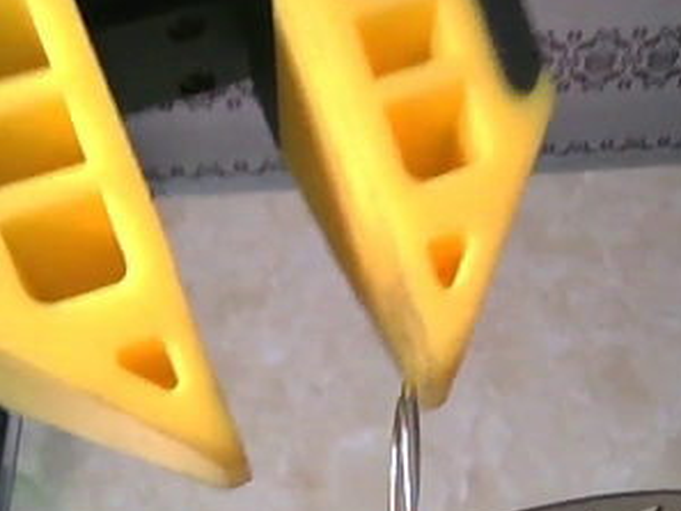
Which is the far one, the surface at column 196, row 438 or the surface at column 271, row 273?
surface at column 271, row 273
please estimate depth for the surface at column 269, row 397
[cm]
65.4
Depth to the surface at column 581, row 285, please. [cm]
72.1
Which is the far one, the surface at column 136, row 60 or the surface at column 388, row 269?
surface at column 136, row 60
